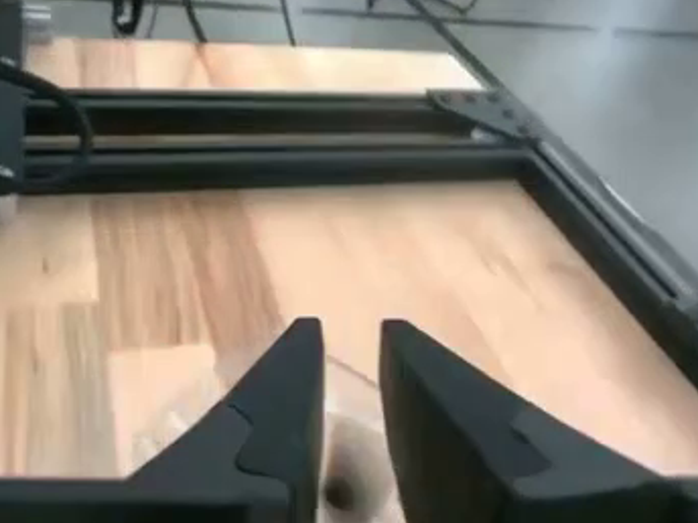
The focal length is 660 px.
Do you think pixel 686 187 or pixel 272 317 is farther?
pixel 686 187

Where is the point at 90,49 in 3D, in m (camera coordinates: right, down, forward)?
(-0.176, -0.144, 0.426)

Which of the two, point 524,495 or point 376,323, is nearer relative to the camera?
point 524,495

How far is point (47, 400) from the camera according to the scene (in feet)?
0.777

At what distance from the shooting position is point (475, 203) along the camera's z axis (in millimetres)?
403

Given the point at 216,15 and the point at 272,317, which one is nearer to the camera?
the point at 272,317

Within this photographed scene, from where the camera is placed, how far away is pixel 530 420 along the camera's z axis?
0.239 feet

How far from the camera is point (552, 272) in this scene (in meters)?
0.371

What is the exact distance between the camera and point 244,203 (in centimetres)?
34.9

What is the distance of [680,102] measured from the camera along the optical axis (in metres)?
2.925

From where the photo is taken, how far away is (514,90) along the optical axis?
2.650 meters

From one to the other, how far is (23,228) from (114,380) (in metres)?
0.097

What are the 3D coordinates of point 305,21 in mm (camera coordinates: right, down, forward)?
(-184, -1000, 2681)

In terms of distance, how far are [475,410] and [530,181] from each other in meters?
0.371

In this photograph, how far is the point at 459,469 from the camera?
72 mm

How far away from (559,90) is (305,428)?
9.495 ft

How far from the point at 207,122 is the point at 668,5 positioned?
4.243m
